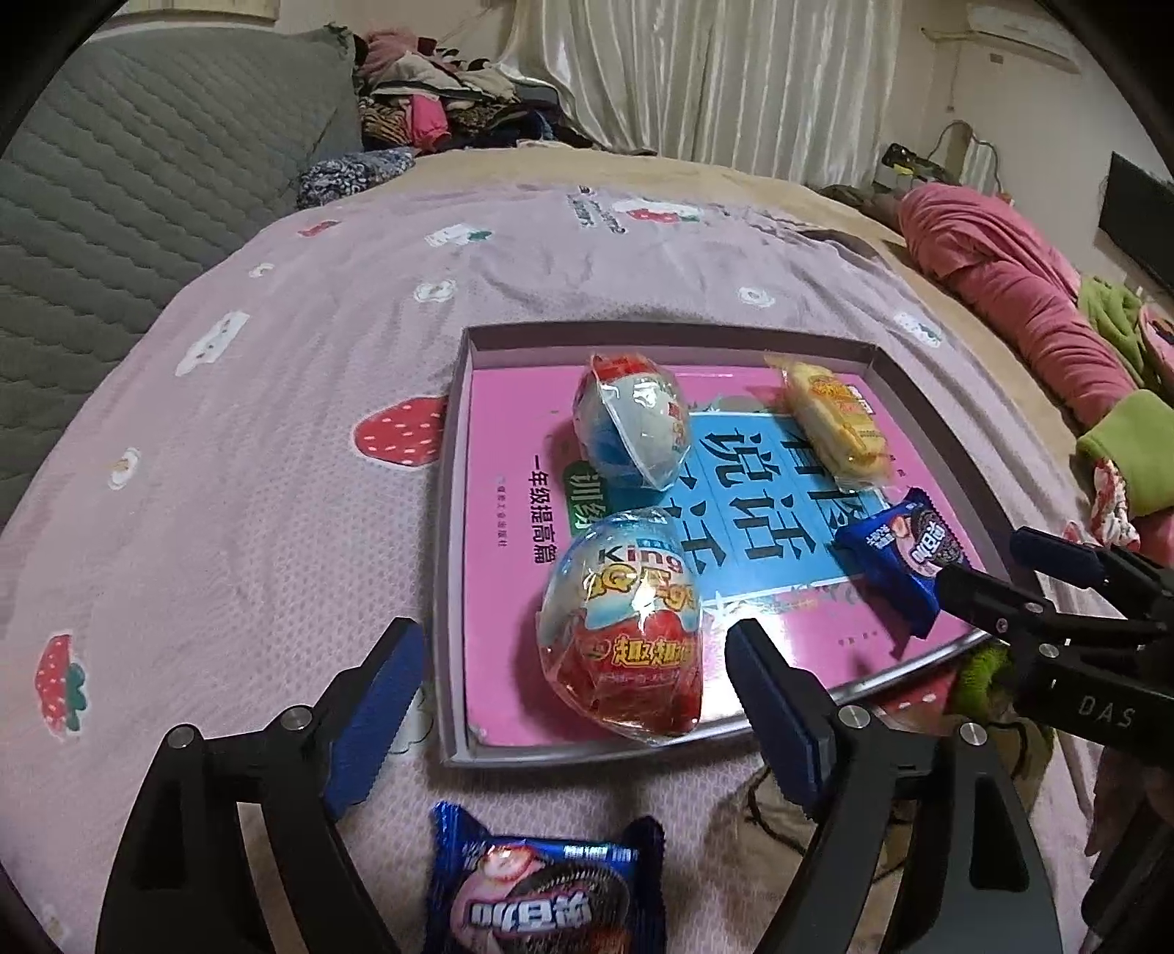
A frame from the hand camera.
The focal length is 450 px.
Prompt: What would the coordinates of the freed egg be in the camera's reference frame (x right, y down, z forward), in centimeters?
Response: [1.2, 3.3, 12.3]

